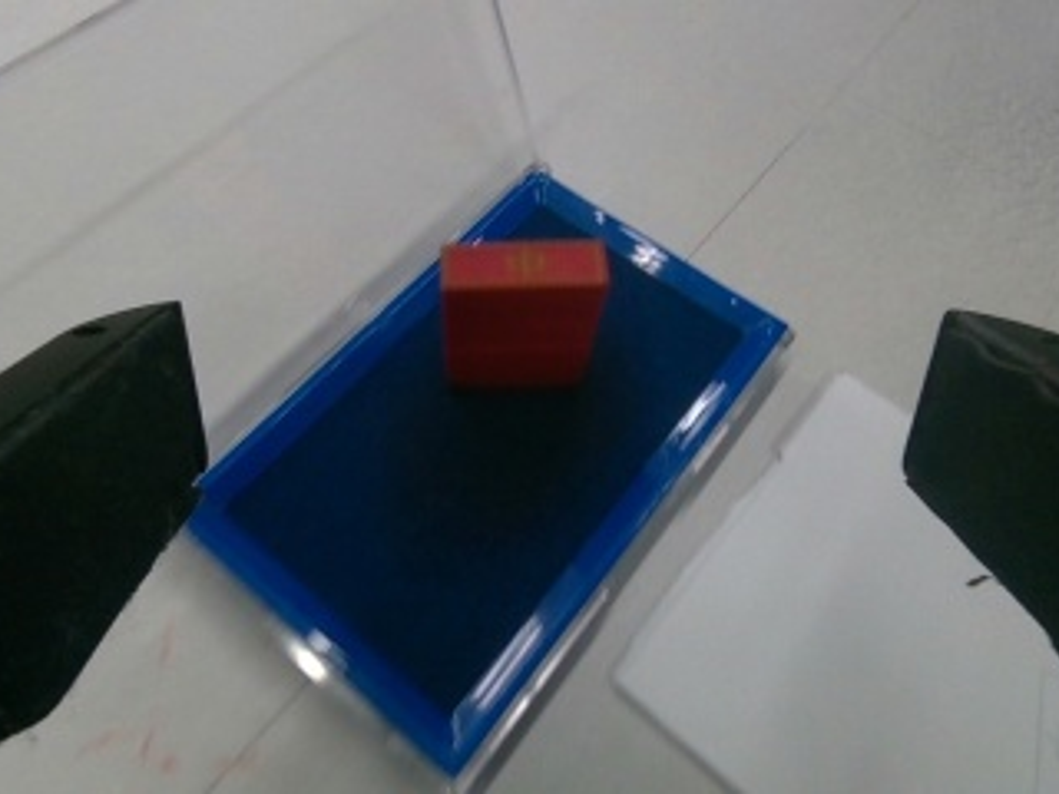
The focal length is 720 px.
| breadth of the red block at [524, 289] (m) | 0.031 |
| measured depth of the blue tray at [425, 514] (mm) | 159 |
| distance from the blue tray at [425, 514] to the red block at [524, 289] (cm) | 5.5 |
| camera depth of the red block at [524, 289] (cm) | 13.8 |
